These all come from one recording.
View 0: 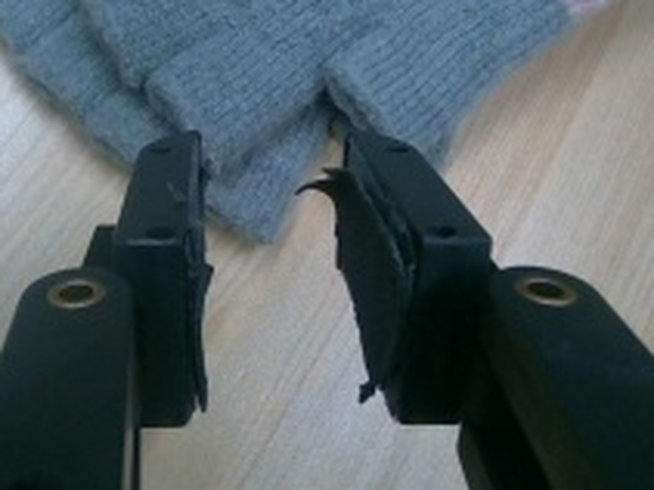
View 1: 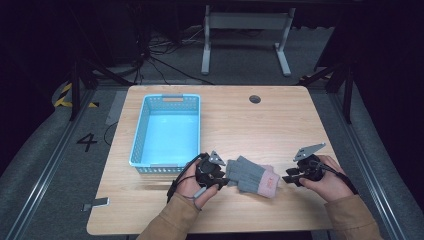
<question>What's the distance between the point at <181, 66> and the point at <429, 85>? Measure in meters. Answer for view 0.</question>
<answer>Approx. 0.057 metres</answer>
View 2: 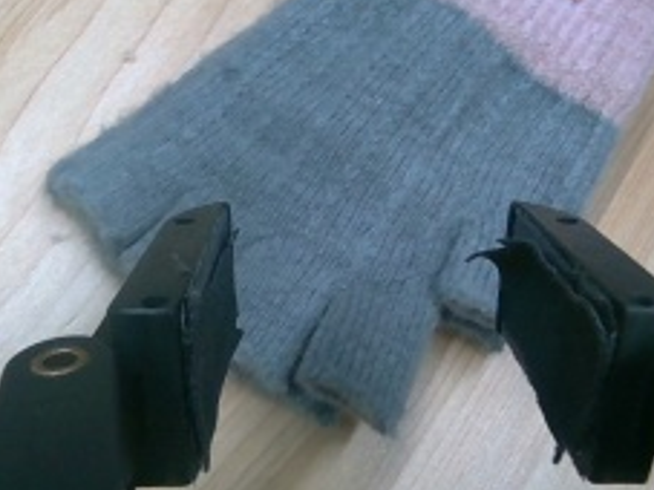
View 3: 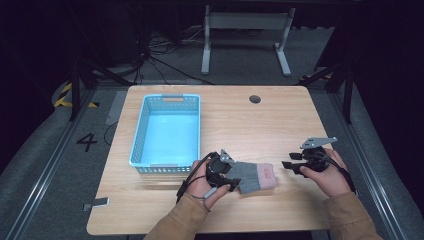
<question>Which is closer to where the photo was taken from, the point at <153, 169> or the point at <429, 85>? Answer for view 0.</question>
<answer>The point at <153, 169></answer>
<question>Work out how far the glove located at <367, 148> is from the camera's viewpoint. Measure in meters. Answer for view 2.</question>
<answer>Approx. 0.163 metres</answer>
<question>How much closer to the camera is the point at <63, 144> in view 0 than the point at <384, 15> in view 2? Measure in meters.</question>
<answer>0.033 metres</answer>
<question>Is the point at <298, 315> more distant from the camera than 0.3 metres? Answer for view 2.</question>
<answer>No</answer>
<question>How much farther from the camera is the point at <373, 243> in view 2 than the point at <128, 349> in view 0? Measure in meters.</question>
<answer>0.090 metres</answer>
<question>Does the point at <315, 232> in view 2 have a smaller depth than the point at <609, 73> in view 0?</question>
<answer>Yes</answer>
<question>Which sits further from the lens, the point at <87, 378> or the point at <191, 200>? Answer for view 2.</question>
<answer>The point at <191, 200></answer>
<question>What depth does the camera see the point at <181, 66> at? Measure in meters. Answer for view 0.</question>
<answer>Approx. 0.148 metres</answer>
